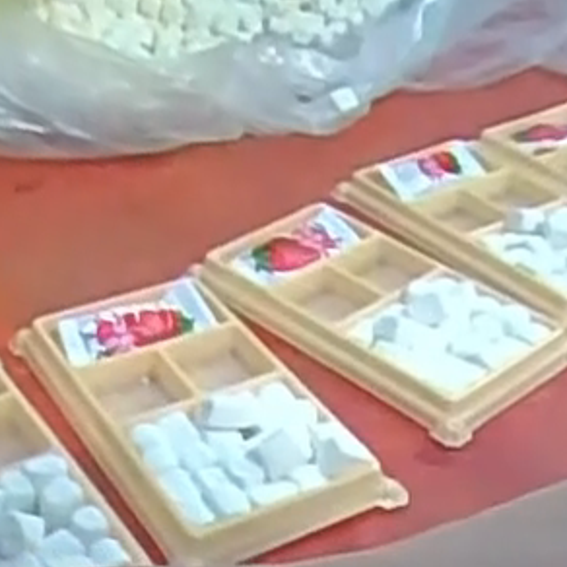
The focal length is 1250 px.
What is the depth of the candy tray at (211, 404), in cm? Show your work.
Edges: (12, 342), (407, 499)
Real size ≈ 14.3 cm
Size in the image = √((407 - 12)² + (499 - 342)²) = 425 px
Distance = focal length · real size / size in the image = 1250 · 14.3 / 425 = 42.1 cm
